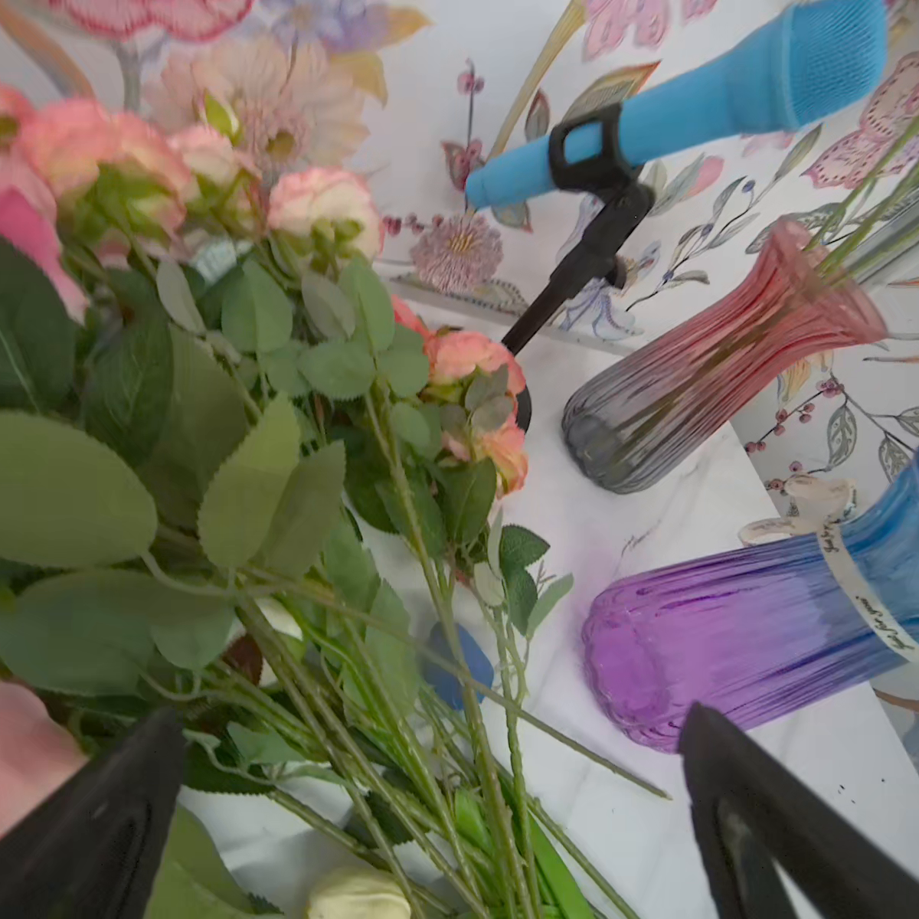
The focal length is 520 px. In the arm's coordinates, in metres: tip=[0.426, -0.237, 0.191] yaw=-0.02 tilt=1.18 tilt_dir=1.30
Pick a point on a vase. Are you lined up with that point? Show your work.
Vase: at (657, 403)
Going straight down, the gripper lands at: (224, 809)
Gap right in the image ≈ 0.252 m
Gap up in the image ≈ 0.251 m
Image right, in the arm's axes = (cos(yaw), sin(yaw)) = (cos(-0.02), sin(-0.02)) = (1.000, -0.020)
Image up, in the arm's axes = (-sin(yaw), cos(yaw)) = (0.020, 1.000)
Move = gap right × image right + gap up × image up = 0.252 × (1.000, -0.020) + 0.251 × (0.020, 1.000) = (0.257, 0.246) m
Goal = tip + move = (0.426, -0.237) + (0.257, 0.246) = (0.683, 0.009) m
Distance to move = √(0.257² + 0.246²) = 0.356 m
Lined up (within 0.02 m)? 0.356 ≥ 0.02, so no
